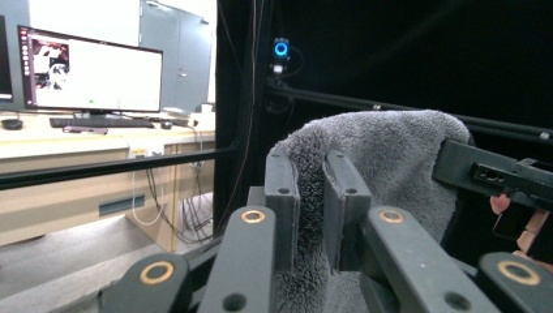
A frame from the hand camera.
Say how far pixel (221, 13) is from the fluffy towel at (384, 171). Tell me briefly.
Somewhere around 1.24 metres.
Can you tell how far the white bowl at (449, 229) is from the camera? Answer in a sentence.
I can't find the white bowl in this picture.
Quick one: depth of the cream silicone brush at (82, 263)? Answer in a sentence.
I can't spot any cream silicone brush.
